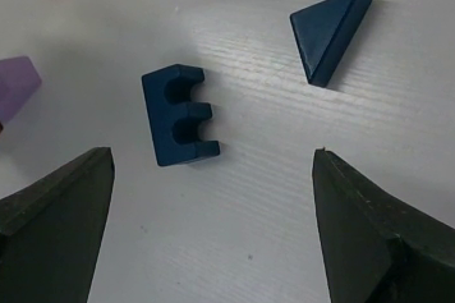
If this photo were rotated 90 degrees clockwise, would the blue triangle end up below or above the blue block at (174, 118)? Answer: below
For a vector drawn from the pale purple block at (12, 79) to the blue triangle in image coordinates, does its horizontal component point right or left? Answer: right
Dragging the pale purple block at (12, 79) to the left in the image: toward the centre or away from the centre? Answer: away from the centre
Taking image rows numbered from the bottom, is the row of the pale purple block at (12, 79) minus the row of the blue triangle negative or positive? Answer: negative
